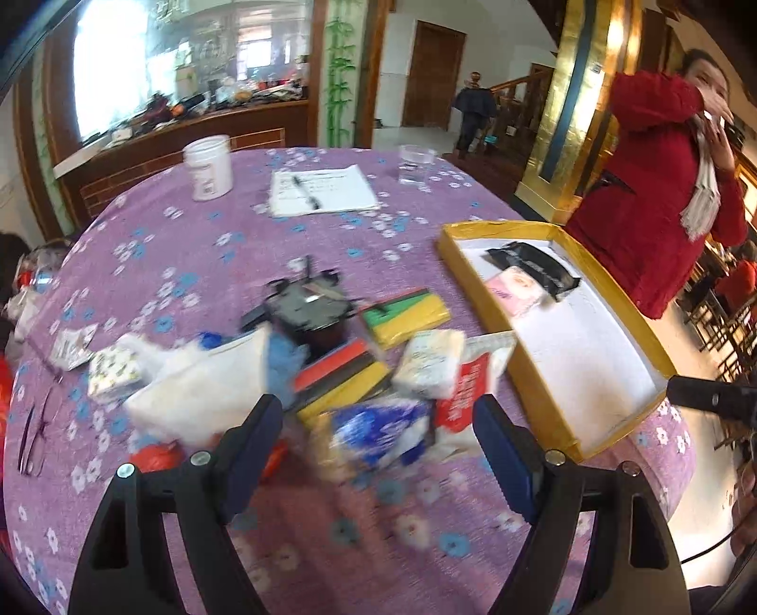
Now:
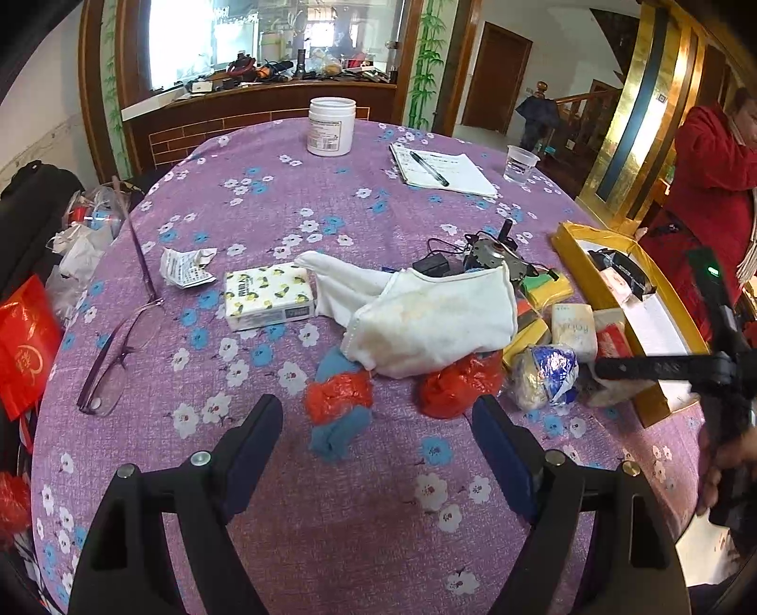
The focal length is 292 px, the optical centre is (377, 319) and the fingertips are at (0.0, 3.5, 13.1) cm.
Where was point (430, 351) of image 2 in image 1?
[181, 435]
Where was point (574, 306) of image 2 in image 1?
[436, 335]
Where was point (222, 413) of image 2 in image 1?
[97, 474]
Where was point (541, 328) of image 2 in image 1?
[377, 374]
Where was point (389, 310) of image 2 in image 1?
[146, 398]
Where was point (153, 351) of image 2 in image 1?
[58, 423]
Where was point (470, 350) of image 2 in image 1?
[210, 433]
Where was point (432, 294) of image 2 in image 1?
[184, 376]
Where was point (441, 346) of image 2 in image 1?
[189, 430]
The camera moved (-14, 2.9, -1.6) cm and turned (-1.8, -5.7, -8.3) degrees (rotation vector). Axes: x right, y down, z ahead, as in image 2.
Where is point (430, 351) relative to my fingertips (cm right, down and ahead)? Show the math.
Same point in image 1: (181, 435)
Lens distortion: too large to triangulate
Estimated depth: about 16.2 cm
Right of the camera = (x - centre x) * depth / focal length = (430 - 377) * 16.2 / 292 = 2.9 cm
Down from the camera = (y - centre y) * depth / focal length = (351 - 319) * 16.2 / 292 = 1.8 cm
Offset = (right, down, depth) - fingertips = (2.9, 1.8, 16.2) - (0.0, 3.5, 13.1) = (2.9, -1.7, 3.1) cm
Between the fingers? no
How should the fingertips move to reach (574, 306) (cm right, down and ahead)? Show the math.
Same point in image 1: (436, 335)
Lens distortion: too large to triangulate
Estimated depth: about 26.1 cm
Right of the camera: about 21.0 cm
Down from the camera: about -1.3 cm
Offset = (right, down, depth) - fingertips = (21.0, -1.3, 26.1) - (0.0, 3.5, 13.1) = (21.0, -4.8, 13.0) cm
Between the fingers? no
